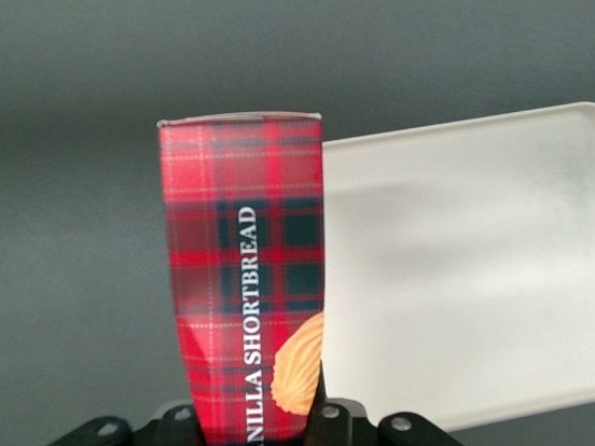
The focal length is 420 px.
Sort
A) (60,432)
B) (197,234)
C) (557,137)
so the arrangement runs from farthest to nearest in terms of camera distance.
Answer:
1. (557,137)
2. (60,432)
3. (197,234)

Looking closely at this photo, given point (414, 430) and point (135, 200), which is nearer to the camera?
point (414, 430)

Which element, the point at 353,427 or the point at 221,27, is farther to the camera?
the point at 221,27

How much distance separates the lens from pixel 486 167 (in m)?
0.375

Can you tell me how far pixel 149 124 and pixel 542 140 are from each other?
34.5cm

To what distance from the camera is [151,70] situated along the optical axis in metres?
0.353

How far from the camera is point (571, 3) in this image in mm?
381

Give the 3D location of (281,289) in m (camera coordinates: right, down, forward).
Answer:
(-0.004, 0.016, 0.100)

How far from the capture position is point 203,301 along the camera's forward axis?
0.324 feet

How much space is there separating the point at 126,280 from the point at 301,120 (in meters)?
0.303

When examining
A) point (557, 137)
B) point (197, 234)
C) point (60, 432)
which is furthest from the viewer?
point (557, 137)

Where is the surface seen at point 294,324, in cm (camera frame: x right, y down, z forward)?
(-0.1, 2.5, 10.1)

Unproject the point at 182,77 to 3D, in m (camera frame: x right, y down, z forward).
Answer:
(-0.096, -0.122, 0.355)

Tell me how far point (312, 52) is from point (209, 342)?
0.318m

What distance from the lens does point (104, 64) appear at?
350mm

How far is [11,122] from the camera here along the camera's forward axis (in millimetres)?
344

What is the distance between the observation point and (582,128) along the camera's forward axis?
378 millimetres

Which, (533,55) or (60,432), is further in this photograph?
(533,55)

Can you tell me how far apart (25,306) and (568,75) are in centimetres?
51.6

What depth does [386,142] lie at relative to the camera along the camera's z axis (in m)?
0.368

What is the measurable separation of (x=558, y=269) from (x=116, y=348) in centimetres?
39.9

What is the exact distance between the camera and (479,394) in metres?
0.377

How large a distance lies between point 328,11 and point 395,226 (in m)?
0.194
